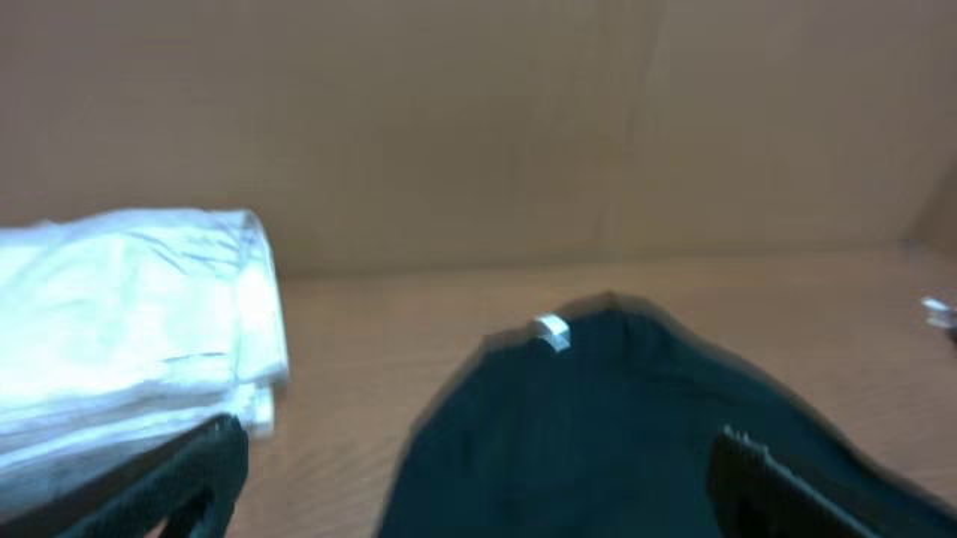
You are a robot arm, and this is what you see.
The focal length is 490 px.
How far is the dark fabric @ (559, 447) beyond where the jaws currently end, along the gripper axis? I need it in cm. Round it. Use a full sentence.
Moving straight along its axis, the tool tip reaches the level of the dark fabric @ (559, 447) after 24 centimetres.
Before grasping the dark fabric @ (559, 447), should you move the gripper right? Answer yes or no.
Yes.
